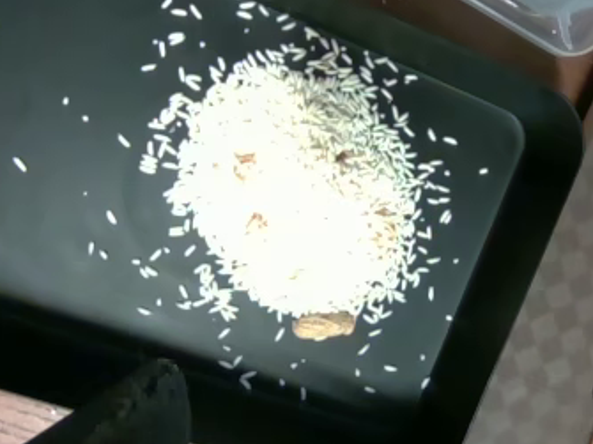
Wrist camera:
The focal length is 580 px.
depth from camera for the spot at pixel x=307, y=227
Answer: The spot at pixel x=307, y=227 sits about 26.4 centimeters away.
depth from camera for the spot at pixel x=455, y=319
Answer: The spot at pixel x=455, y=319 sits about 27.5 centimeters away.
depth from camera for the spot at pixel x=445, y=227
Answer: The spot at pixel x=445, y=227 sits about 26.7 centimeters away.
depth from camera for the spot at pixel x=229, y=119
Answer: The spot at pixel x=229, y=119 sits about 25.7 centimeters away.
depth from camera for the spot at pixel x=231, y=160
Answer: The spot at pixel x=231, y=160 sits about 26.0 centimeters away.
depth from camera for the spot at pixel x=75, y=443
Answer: The spot at pixel x=75, y=443 sits about 7.3 centimeters away.
